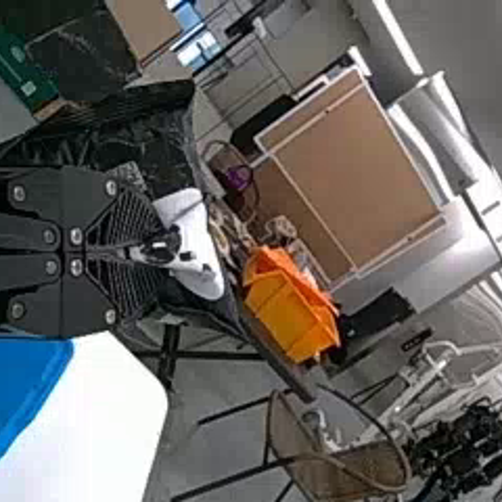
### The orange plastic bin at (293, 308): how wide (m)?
It measures about 0.19 meters.

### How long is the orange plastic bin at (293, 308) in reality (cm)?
Around 36 centimeters, longest side.

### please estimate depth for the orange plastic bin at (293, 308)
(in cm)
137 centimeters or so.

